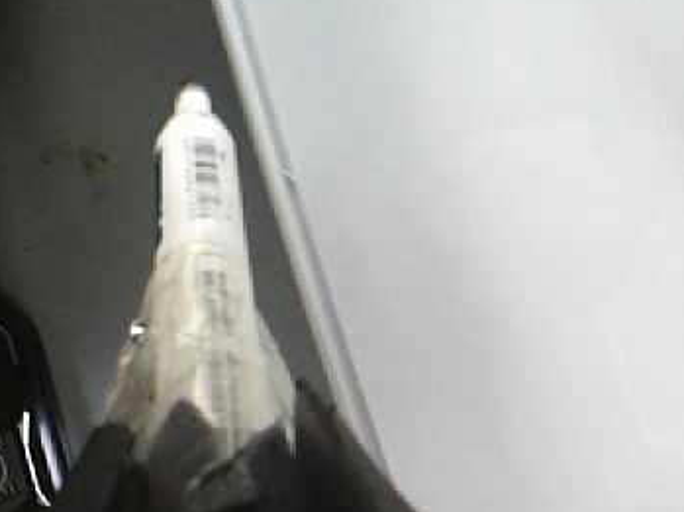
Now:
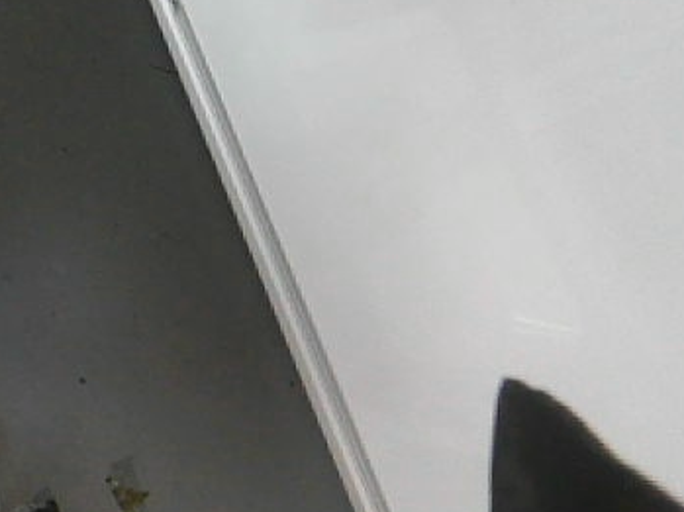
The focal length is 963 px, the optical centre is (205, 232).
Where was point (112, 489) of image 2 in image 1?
out of view
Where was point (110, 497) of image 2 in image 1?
out of view
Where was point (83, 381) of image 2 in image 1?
hidden
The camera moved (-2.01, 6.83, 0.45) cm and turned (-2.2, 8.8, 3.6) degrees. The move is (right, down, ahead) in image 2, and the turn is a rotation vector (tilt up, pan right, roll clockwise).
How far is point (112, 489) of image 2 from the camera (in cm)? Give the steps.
In image 1: out of view, so can't triangulate
Depth by eye: about 105.4 cm
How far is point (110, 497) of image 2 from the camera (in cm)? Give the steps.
In image 1: out of view, so can't triangulate
Depth by eye: about 105.3 cm
